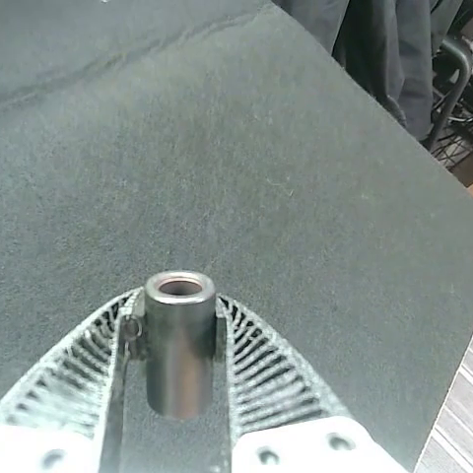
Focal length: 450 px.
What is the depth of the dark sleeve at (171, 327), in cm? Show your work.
Real span: about 4.0 cm
Endpoints: (168, 416), (173, 271)
Span in the image = sqrt((173 - 168)^2 + (416 - 271)^2) = 145 px
Distance from the camera = focal length * real span / span in the image = 450 * 4.0 / 145 = 12.4 cm
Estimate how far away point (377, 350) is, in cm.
27.1
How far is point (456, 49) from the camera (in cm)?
61.4
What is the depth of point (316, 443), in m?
0.076
